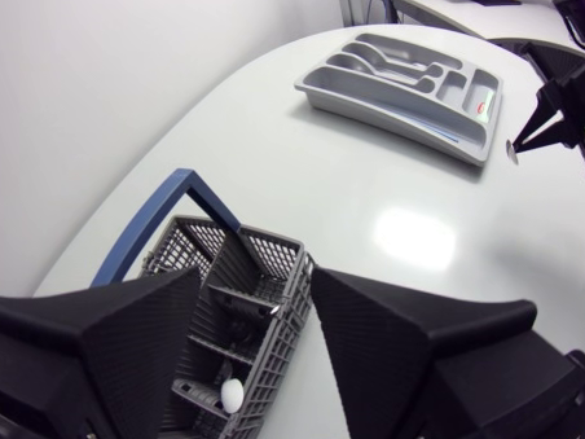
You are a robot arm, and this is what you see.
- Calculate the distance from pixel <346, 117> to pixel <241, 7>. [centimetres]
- 48.7 centimetres
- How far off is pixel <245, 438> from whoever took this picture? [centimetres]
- 21.5 centimetres, roughly.
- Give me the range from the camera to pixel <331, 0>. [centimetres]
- 100.6 centimetres from the camera.
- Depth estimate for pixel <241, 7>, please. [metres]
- Pixel <241, 7> sits about 0.649 metres away.
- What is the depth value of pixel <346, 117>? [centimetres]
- The camera is 49.8 centimetres from pixel <346, 117>.
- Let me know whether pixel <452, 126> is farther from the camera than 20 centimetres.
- Yes
